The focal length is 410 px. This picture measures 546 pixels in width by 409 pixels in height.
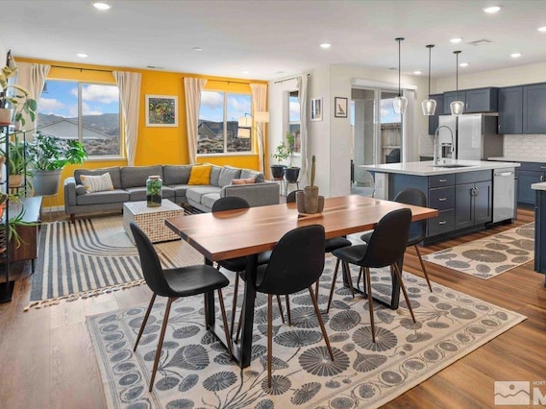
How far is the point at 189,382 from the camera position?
7.35 feet

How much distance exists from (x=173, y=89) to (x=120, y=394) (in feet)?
23.6

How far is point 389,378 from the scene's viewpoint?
7.26ft

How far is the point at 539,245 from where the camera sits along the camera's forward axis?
11.5 ft

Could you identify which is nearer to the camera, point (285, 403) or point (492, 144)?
point (285, 403)

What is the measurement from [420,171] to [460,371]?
2925 mm

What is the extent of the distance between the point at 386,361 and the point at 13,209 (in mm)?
4188

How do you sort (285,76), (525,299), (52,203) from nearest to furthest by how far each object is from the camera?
(525,299)
(52,203)
(285,76)

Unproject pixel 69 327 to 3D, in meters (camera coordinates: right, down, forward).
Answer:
(-1.44, 0.88, 2.95)

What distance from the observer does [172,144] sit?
8.52 meters

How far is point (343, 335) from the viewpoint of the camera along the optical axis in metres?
2.71

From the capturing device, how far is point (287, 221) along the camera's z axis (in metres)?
2.75

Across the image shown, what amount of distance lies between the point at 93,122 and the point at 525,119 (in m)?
8.13

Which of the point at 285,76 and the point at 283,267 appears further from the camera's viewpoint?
the point at 285,76

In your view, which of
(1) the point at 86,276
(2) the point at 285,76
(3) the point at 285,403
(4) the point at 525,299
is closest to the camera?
(3) the point at 285,403

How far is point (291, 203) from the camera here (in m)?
3.53

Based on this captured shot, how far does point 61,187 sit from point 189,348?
6019 mm

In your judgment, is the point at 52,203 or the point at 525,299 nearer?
the point at 525,299

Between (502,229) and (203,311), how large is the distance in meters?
4.50

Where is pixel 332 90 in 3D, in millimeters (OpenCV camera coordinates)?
(1118, -2149, 7674)

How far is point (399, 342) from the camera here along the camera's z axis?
260 centimetres

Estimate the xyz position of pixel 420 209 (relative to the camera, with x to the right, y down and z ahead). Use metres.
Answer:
(1.13, 0.04, 3.09)

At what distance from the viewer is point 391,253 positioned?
2661mm
